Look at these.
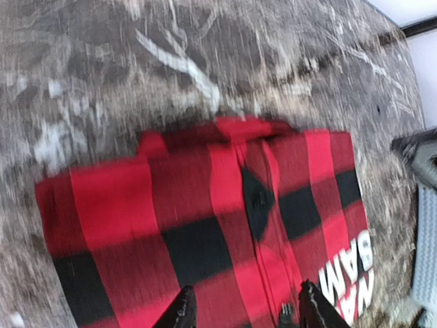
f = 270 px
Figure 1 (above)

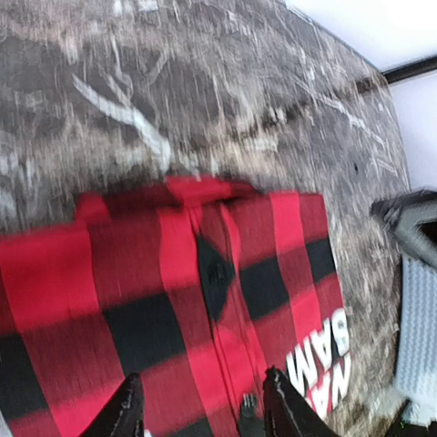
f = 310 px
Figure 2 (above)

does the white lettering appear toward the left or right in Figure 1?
right
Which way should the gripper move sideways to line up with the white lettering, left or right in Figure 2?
right
